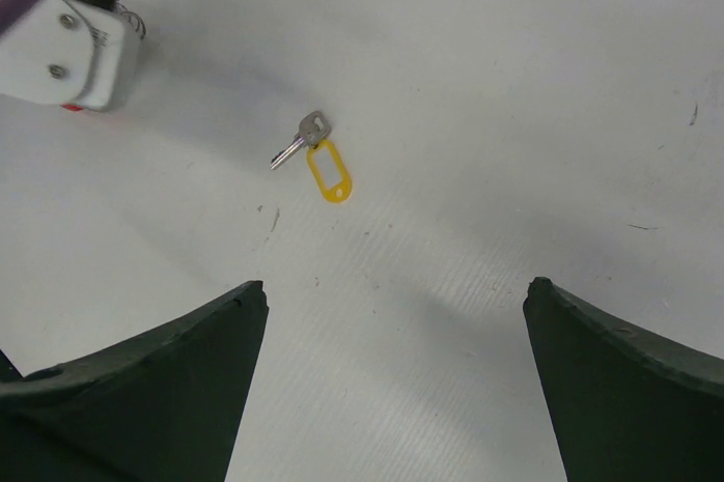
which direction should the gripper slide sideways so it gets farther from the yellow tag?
right
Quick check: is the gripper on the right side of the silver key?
Yes
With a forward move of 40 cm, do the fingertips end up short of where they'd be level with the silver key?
No
